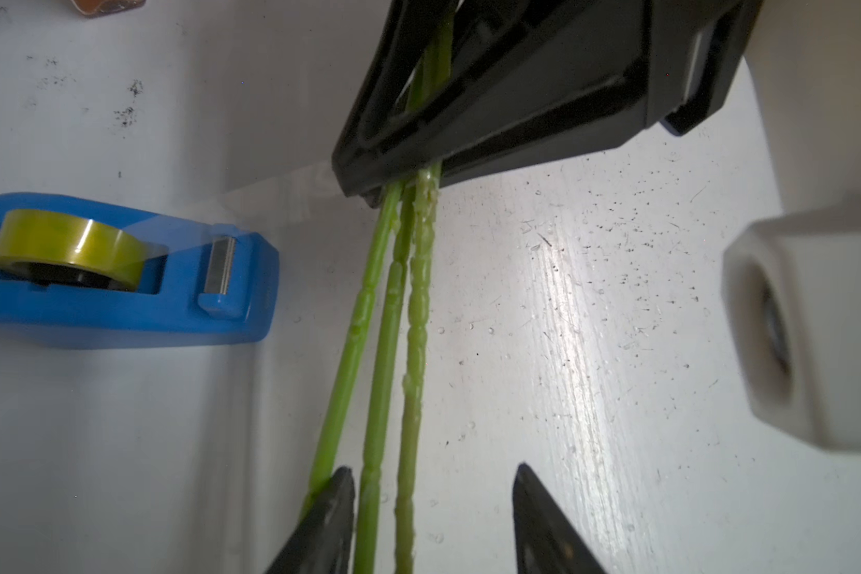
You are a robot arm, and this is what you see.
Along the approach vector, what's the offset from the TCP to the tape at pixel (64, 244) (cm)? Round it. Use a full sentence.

The tape at pixel (64, 244) lies ahead of the gripper tips, along the gripper axis, by 6 cm.

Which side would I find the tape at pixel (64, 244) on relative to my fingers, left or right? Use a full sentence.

The side of the gripper that the tape at pixel (64, 244) is on is the left.

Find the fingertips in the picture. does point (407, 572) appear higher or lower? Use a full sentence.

In the picture, point (407, 572) appears lower than the fingertips.

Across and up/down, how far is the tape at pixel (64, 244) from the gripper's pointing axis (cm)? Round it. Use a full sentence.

The in-plane displacement from the gripper axis to the tape at pixel (64, 244) amounts to 14 cm to the left and 4 cm up.

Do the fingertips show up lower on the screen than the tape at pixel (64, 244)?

Yes.

